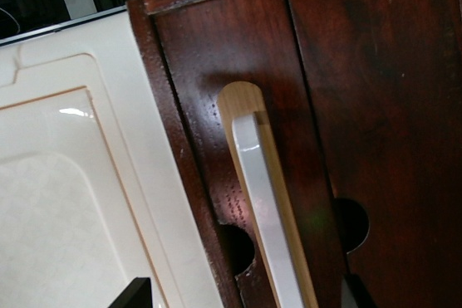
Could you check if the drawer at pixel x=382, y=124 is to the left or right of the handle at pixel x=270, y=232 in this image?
right

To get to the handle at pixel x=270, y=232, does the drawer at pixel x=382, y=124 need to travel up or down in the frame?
down

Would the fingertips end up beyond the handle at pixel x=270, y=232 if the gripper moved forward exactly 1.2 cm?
no

